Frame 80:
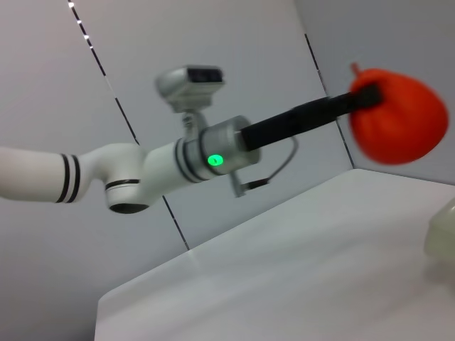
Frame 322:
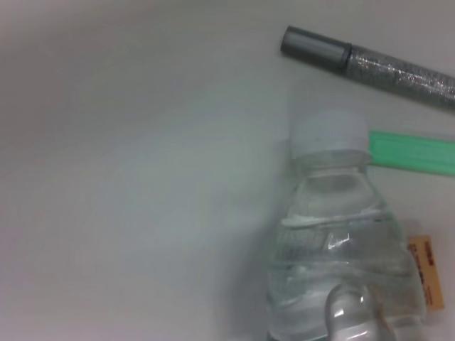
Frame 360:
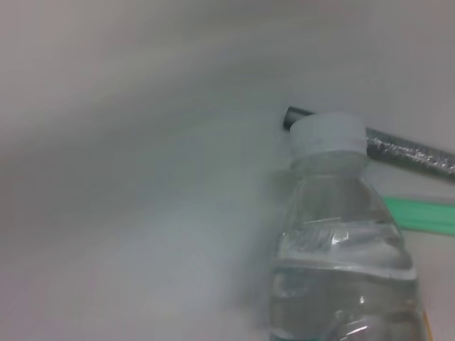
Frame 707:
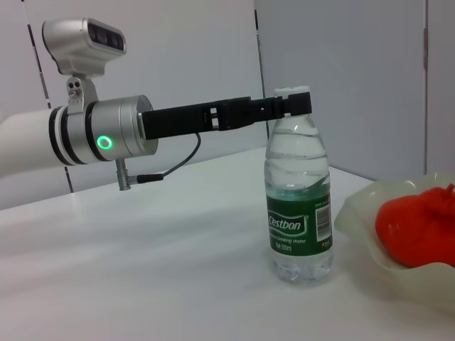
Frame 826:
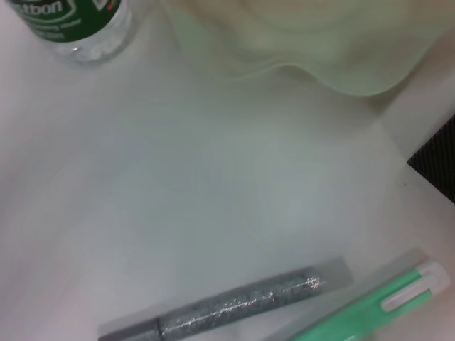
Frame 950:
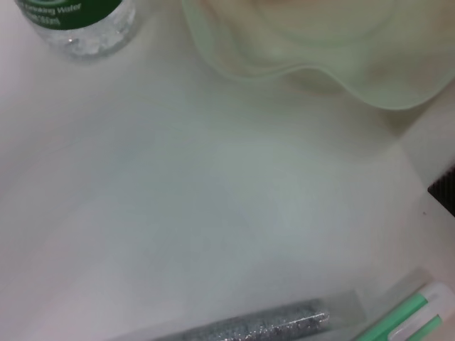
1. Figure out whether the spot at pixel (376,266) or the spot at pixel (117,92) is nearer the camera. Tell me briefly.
The spot at pixel (376,266).
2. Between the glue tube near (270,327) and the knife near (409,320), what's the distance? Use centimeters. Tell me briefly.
Around 6.3cm.
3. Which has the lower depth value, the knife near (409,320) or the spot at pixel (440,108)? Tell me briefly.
It looks like the knife near (409,320) is nearer.
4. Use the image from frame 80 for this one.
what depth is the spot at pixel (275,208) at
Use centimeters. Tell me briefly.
Approximately 91.6cm.
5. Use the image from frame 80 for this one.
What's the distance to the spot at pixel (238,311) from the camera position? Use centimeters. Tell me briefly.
The depth is 58.4cm.
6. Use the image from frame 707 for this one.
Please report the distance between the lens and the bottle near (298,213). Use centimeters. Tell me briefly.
Approximately 38.5cm.
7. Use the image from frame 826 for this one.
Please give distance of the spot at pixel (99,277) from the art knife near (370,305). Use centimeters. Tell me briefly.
Close to 14.1cm.
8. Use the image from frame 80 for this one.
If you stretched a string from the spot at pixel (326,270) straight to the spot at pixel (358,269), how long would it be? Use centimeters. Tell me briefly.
That's roughly 4.5cm.
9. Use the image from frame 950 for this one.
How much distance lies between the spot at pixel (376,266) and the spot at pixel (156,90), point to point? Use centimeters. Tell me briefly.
Approximately 14.6cm.
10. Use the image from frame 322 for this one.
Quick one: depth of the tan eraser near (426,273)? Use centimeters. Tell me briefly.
Depth: 18.8cm.
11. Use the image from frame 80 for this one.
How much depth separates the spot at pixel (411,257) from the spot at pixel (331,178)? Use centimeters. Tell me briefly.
Estimated 42.2cm.
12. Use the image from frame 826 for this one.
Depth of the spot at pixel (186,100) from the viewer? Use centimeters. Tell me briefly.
25.9cm, roughly.
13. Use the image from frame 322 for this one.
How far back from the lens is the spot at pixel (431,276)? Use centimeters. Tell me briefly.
Roughly 18.8cm from the viewpoint.
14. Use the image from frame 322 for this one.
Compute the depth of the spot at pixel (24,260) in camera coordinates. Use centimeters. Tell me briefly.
Roughly 20.8cm.
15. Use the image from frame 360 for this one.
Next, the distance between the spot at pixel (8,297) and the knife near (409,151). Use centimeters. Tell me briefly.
roughly 23.6cm
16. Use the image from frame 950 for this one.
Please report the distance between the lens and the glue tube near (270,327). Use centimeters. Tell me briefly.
It's about 18.9cm away.
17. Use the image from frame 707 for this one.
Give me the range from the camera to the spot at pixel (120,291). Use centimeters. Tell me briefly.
Close to 43.8cm.
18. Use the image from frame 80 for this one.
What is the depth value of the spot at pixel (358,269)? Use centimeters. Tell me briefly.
Somewhere near 56.2cm.
